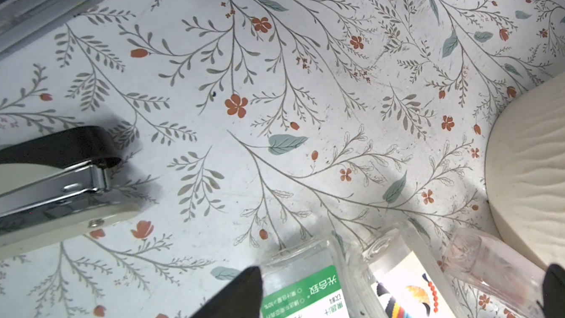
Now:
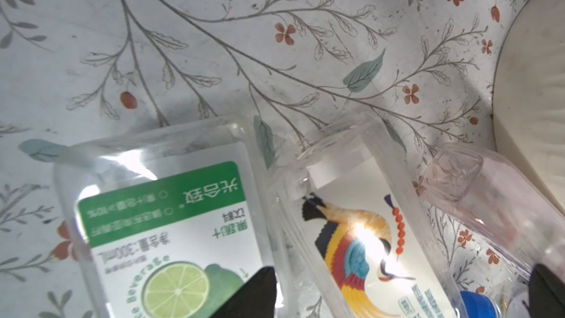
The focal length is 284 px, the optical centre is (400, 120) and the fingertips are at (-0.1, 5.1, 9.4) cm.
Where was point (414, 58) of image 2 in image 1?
[427, 172]
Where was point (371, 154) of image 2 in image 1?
[410, 250]
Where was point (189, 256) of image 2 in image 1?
out of view
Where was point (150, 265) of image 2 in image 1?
out of view
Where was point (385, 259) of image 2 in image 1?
out of view
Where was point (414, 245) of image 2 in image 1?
[444, 305]
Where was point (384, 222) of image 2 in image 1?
[424, 292]
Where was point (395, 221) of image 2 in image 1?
[430, 290]
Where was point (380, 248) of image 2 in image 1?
[424, 310]
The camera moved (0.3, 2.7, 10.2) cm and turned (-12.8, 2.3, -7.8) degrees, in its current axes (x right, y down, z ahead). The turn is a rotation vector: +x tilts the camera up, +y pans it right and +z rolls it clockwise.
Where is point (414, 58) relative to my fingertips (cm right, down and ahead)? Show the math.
In image 1: (427, 172)
Lens distortion: small, but non-square pixels can throw off triangulation
Depth by eye ~ 20.0 cm
Right of the camera ~ 1.0 cm
Down from the camera ~ -4.1 cm
From the fingertips = (right, down, depth) - fingertips = (1.0, -4.1, 20.0) - (-0.1, 5.1, 9.4) = (1.1, -9.2, 10.6) cm
Between the fingers? no
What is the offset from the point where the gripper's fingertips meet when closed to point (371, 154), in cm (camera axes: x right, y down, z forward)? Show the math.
In image 1: (410, 250)
Lens distortion: small, but non-square pixels can throw off triangulation
Depth by eye ~ 12.1 cm
Right of the camera = (x - centre x) * depth / focal length = (371 - 400) * 12.1 / 284 = -1.2 cm
Down from the camera = (y - centre y) * depth / focal length = (154 - 120) * 12.1 / 284 = 1.4 cm
From the fingertips = (right, down, depth) - fingertips = (-1.2, 1.4, 12.1) - (-0.1, 5.1, 9.4) = (-1.1, -3.7, 2.7) cm
Between the fingers? no
